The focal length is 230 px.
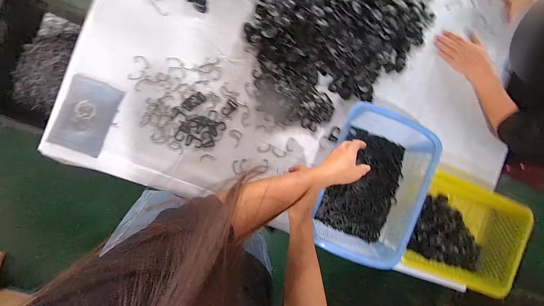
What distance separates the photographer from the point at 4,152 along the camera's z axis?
4.125 feet

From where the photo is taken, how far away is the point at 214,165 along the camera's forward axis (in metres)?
0.612

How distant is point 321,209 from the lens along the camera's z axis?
0.632 m

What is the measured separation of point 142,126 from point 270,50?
37.6 cm

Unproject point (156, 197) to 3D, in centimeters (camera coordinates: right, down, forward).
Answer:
(-28.7, 11.0, 58.0)

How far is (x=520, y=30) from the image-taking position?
1.970 ft

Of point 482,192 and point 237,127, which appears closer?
point 237,127

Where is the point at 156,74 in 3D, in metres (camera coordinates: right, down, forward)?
(-0.287, -0.195, 0.580)

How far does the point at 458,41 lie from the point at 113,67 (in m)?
0.943

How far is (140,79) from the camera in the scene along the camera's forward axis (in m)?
0.574

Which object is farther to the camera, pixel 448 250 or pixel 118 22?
pixel 448 250

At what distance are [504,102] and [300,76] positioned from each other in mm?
572

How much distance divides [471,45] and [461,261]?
61.7 cm

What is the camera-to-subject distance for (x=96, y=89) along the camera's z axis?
0.540m

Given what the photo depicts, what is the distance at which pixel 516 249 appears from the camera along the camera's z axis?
65.0 cm

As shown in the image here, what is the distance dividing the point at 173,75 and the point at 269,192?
17.27 inches

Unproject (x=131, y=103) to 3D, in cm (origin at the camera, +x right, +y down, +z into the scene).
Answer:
(-34.2, -12.2, 57.1)

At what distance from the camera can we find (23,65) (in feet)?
2.069

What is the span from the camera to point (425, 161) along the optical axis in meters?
0.597

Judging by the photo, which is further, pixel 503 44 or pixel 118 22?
pixel 503 44

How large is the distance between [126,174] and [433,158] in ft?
2.503
